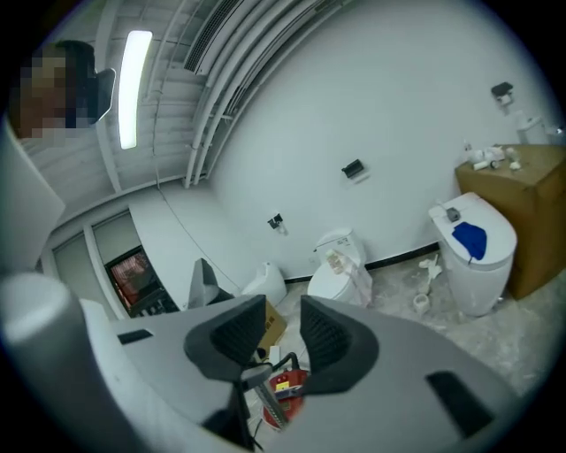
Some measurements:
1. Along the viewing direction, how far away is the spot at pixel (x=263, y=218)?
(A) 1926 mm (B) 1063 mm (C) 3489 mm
A
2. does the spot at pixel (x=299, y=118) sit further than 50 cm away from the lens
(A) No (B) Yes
B
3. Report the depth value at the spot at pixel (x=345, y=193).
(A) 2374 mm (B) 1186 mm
B
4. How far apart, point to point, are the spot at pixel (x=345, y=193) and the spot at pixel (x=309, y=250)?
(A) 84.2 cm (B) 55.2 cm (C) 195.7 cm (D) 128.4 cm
A
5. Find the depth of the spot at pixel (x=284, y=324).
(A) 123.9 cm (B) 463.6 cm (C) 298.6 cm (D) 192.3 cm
A
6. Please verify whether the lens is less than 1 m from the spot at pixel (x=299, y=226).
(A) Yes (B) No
B
